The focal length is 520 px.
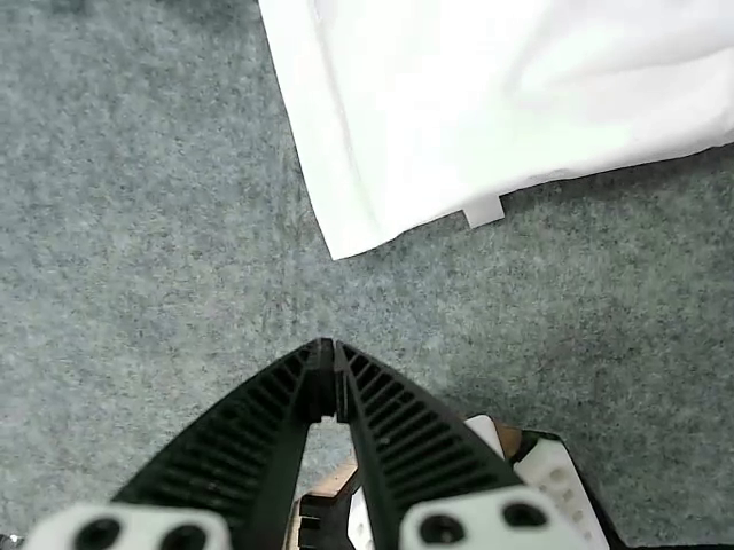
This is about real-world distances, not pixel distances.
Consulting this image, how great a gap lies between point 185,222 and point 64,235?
2.14 inches

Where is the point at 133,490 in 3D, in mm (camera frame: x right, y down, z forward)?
(-34, 34, 80)

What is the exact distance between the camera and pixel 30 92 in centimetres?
21.0

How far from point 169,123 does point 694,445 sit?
0.822ft

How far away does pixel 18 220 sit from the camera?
225mm

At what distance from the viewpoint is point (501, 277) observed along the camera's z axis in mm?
208

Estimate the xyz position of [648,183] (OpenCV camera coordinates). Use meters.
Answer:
(0.109, -0.032, 0.194)

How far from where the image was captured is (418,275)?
21.2cm

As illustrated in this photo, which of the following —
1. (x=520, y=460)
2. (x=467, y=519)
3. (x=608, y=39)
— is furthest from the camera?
(x=520, y=460)

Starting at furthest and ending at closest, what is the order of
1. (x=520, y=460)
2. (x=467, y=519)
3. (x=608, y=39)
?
1. (x=520, y=460)
2. (x=608, y=39)
3. (x=467, y=519)

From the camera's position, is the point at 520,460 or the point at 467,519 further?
the point at 520,460

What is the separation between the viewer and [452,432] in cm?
9.5

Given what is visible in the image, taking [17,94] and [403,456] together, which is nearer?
[403,456]

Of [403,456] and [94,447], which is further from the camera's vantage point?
[94,447]

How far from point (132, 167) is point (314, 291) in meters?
0.090

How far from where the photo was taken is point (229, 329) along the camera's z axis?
228 millimetres

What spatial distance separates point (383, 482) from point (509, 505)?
0.020m

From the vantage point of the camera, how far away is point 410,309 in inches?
8.48

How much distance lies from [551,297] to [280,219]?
11.3cm

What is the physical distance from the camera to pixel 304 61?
0.196m

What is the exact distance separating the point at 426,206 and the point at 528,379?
0.083m

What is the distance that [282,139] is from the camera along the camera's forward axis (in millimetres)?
204

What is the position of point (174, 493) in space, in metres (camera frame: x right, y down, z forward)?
(-0.027, 0.034, 0.080)
